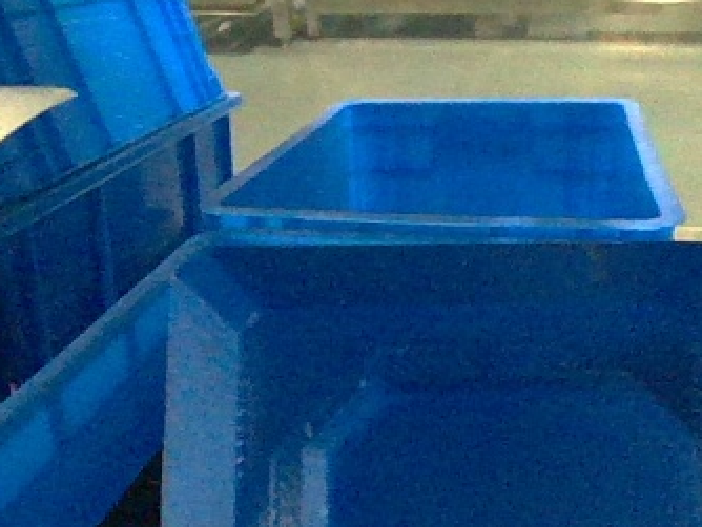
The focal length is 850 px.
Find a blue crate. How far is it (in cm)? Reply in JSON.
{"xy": [413, 169], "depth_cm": 95.9}
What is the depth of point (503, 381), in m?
0.064
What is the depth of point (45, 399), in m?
0.356
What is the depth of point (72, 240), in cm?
67.0
